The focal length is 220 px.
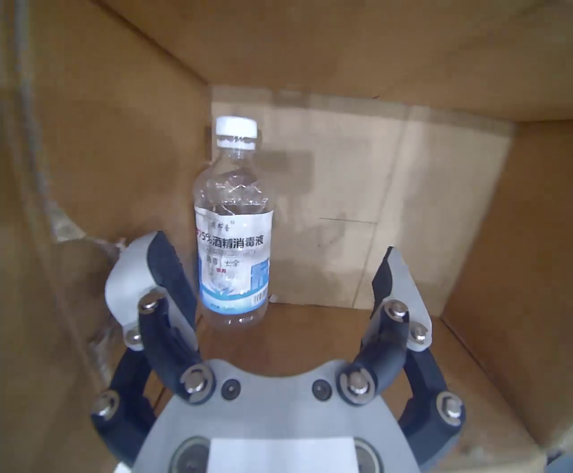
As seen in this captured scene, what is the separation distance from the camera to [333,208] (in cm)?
23.9

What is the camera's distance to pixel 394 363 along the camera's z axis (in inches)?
2.65

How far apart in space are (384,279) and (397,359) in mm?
43

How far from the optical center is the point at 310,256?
25.6cm

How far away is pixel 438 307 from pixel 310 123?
11.15 inches

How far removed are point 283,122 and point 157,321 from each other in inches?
7.90

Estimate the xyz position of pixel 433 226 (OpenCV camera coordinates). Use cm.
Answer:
(18.1, -1.4, 24.6)

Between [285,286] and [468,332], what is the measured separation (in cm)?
22.0

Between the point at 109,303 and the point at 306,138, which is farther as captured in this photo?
the point at 306,138

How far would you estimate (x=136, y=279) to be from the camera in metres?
0.085

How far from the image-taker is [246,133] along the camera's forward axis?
6.03 inches

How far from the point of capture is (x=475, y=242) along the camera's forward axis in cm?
24.2

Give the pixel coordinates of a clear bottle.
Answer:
(233,241)

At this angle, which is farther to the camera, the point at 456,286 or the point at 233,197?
the point at 456,286

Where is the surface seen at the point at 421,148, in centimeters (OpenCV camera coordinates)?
(14.9, -9.5, 21.9)

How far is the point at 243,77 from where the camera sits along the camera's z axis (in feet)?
0.569

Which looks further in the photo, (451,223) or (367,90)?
(451,223)

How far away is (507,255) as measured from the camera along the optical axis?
20.3 centimetres
